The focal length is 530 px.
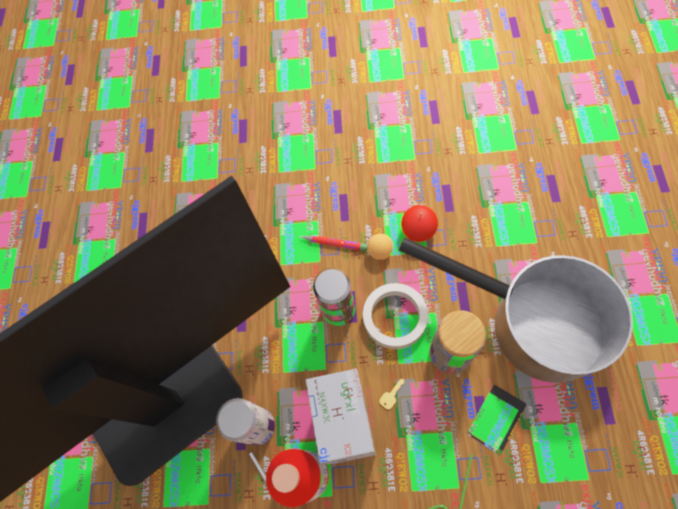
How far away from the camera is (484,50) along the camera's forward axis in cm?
103.8

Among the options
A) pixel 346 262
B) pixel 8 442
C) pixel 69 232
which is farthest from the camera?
pixel 69 232

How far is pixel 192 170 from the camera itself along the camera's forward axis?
98.8cm

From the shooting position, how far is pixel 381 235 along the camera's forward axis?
86.9 centimetres

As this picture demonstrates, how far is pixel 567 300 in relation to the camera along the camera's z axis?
83.9cm

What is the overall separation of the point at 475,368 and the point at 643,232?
1.195 feet

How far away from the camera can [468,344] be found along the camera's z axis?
693mm

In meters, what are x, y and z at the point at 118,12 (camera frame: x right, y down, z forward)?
(-0.478, -0.524, 1.153)

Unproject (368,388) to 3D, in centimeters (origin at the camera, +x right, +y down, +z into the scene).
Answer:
(4.5, 20.5, 81.7)

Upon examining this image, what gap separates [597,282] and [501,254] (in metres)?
0.153

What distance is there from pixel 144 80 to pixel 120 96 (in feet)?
0.188

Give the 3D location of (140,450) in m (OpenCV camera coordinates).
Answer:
(-0.299, 0.295, 0.800)

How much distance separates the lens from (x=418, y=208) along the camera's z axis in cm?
86.5

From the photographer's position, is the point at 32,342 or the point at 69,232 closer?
the point at 32,342

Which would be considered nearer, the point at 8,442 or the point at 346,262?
the point at 8,442

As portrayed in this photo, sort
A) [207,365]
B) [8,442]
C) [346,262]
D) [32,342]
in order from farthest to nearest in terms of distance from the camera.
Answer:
1. [346,262]
2. [207,365]
3. [8,442]
4. [32,342]

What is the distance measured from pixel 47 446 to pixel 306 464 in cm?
33.9

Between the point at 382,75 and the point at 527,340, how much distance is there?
0.566 meters

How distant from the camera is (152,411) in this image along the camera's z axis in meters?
0.757

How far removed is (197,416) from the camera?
81.2 cm

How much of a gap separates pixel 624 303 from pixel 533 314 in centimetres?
13.2

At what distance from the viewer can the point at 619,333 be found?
758mm

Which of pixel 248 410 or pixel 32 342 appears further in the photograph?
pixel 248 410
